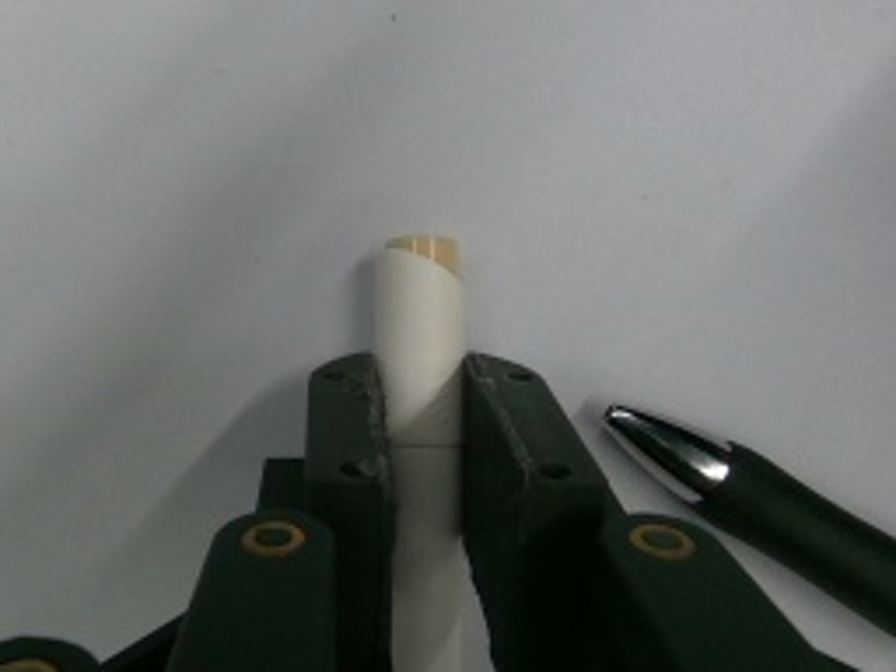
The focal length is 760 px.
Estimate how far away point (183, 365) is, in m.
0.112
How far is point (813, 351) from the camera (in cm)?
11.2
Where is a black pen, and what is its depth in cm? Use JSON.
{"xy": [838, 540], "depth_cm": 10.0}
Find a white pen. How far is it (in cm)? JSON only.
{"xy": [421, 369], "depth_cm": 9.2}
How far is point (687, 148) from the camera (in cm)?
11.4
